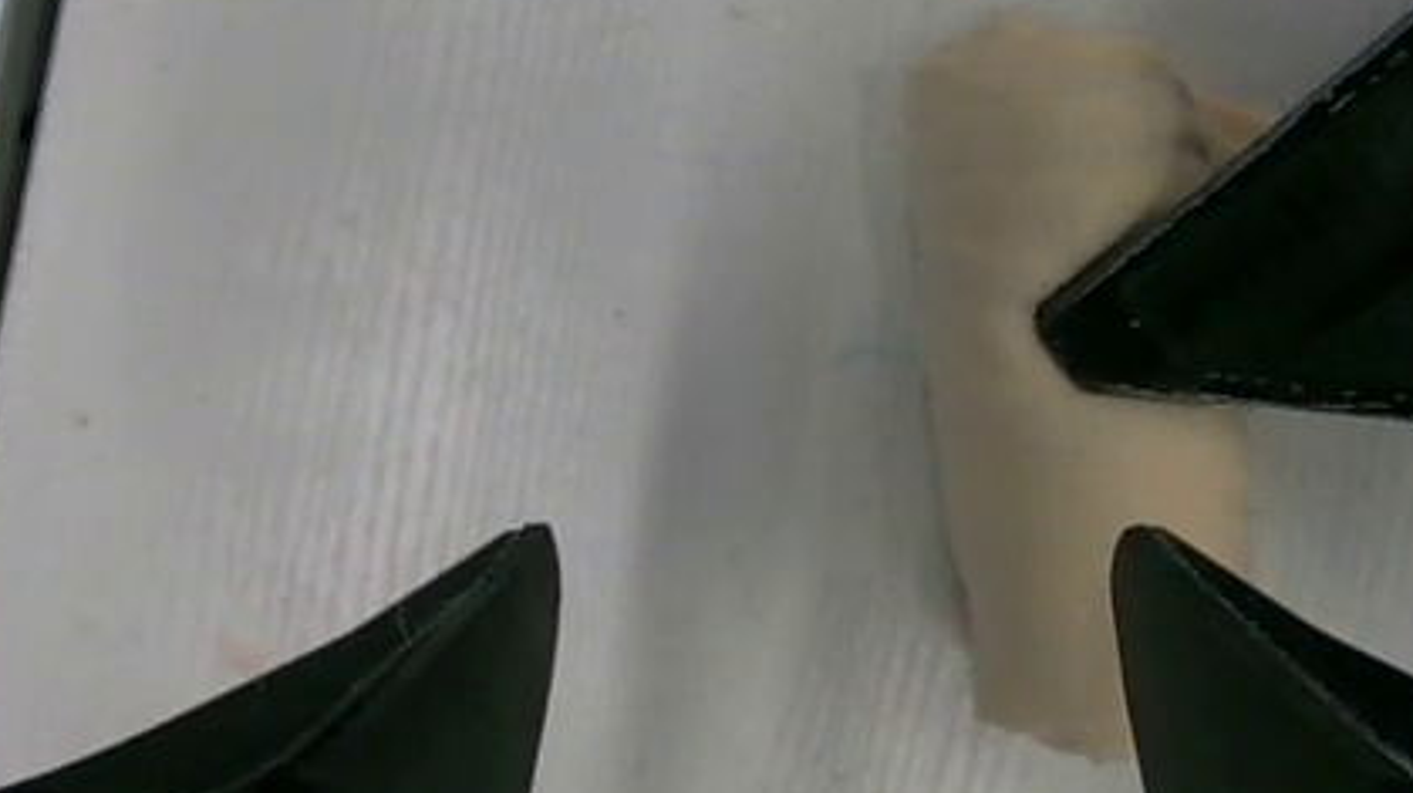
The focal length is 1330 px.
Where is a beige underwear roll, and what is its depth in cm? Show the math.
Location: (1053, 140)
Edges: (1065, 746), (1086, 34)
Span in pixels = sqrt((1086 - 1065)**2 + (746 - 34)**2) = 712 px
True span ~ 10.3 cm
Distance = focal length * true span / span in pixels = 1330 * 10.3 / 712 = 19.2 cm
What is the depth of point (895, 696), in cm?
22.6
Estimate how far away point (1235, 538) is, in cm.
20.1
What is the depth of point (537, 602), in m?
0.14
